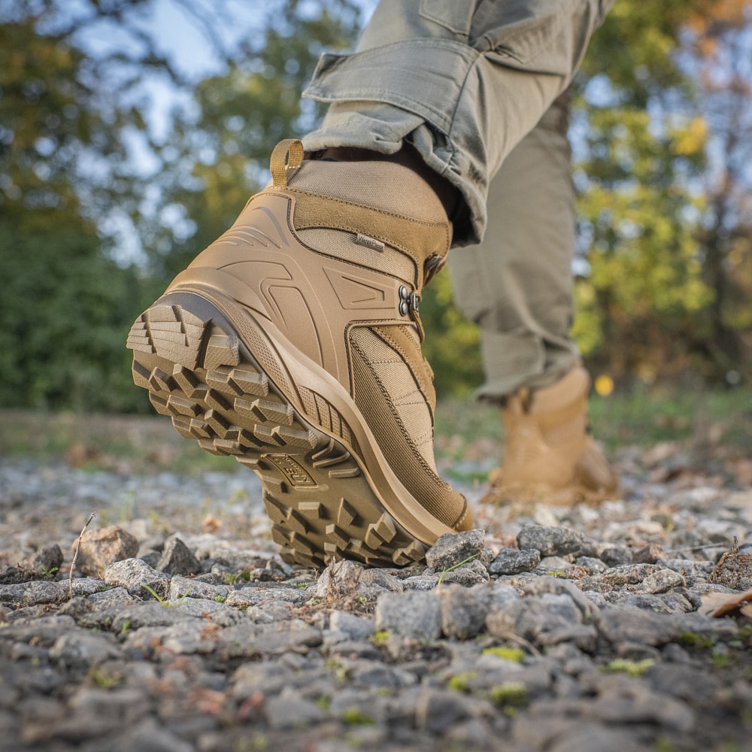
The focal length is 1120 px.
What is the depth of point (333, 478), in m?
0.77
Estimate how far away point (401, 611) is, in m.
0.64
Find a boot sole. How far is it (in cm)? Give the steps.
Location: (274, 432)
Endpoints: (150, 308), (409, 563)
Span in the image = sqrt((409 - 150)**2 + (563 - 308)**2) = 363 px
True span ~ 24.1 cm
Distance from the camera = focal length * true span / span in the image = 1120 * 24.1 / 363 = 74.4 cm
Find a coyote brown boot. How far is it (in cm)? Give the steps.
Location: (314, 359)
Endpoints: (284, 142), (341, 557)
Span in the image = sqrt((341 - 284)**2 + (557 - 142)**2) = 419 px
True span ~ 28.9 cm
Distance from the camera = focal length * true span / span in the image = 1120 * 28.9 / 419 = 77.3 cm
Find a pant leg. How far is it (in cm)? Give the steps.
Location: (526, 264)
Endpoints: (501, 399), (562, 95)
Span in the image = sqrt((562 - 501)**2 + (399 - 95)**2) = 310 px
True span ~ 32.5 cm
Distance from the camera = focal length * true span / span in the image = 1120 * 32.5 / 310 = 117.4 cm
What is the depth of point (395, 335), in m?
0.80
